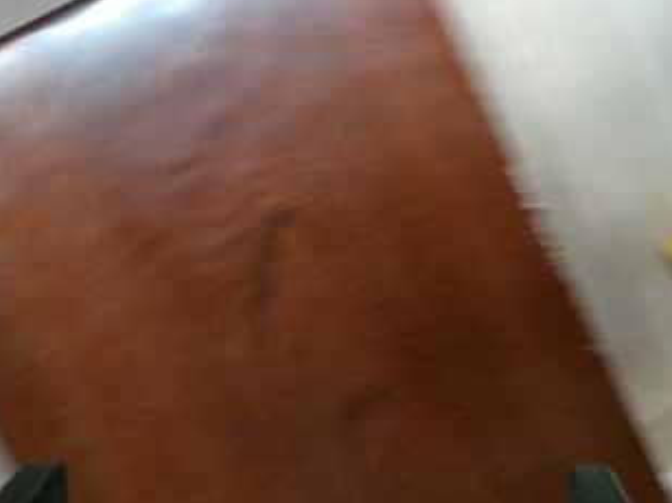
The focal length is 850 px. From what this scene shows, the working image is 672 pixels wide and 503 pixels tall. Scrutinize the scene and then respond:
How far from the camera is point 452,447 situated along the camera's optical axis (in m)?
0.383

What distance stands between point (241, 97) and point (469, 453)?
0.608 feet

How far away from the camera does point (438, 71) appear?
0.343 m

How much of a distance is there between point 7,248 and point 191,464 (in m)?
0.122

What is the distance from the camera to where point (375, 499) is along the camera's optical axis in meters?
0.389

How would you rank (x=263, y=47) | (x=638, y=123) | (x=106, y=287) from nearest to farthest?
(x=263, y=47)
(x=106, y=287)
(x=638, y=123)

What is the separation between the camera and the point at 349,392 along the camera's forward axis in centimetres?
37.7

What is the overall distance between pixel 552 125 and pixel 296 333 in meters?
0.184

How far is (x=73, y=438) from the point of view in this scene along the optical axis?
38.1 cm

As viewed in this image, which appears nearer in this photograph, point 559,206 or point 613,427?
point 613,427

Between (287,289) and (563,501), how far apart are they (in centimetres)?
15.8

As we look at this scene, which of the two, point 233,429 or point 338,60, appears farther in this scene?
point 233,429

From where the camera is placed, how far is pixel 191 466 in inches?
15.15

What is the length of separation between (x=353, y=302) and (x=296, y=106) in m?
0.087

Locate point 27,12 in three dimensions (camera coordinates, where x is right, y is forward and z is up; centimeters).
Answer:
(-19.9, 54.1, 15.5)

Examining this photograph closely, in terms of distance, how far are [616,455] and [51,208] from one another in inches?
10.58

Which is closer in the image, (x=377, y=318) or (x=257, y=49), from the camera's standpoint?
(x=257, y=49)

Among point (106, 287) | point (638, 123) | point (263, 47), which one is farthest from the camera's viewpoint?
point (638, 123)

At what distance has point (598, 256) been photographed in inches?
18.22

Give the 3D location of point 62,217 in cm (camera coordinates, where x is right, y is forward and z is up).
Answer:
(-11.4, 35.8, 1.5)

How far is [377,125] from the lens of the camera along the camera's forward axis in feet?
1.143

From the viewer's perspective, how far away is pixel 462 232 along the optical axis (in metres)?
0.359

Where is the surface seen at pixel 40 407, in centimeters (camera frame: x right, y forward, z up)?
(-12.7, 37.8, -6.6)
